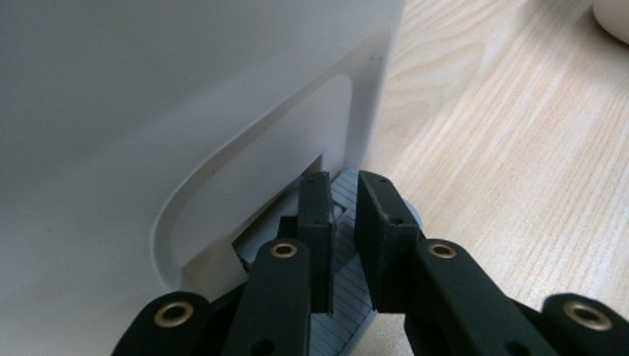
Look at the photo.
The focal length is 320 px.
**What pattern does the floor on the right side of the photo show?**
The floor shows a light wood grain with streaky lines.

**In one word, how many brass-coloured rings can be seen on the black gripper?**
Four

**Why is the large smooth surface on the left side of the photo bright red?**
It isn't red; it's white.

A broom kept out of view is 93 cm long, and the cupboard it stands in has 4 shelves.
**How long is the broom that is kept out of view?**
93 cm

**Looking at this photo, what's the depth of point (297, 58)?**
6.6 cm

